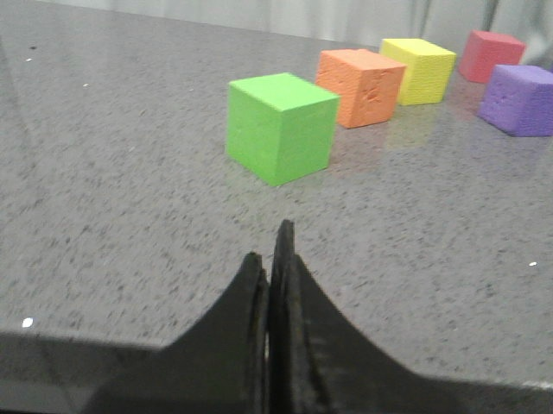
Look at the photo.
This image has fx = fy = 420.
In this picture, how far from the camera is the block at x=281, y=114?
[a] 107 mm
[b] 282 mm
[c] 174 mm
b
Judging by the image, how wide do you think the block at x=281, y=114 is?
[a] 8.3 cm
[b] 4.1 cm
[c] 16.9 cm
a
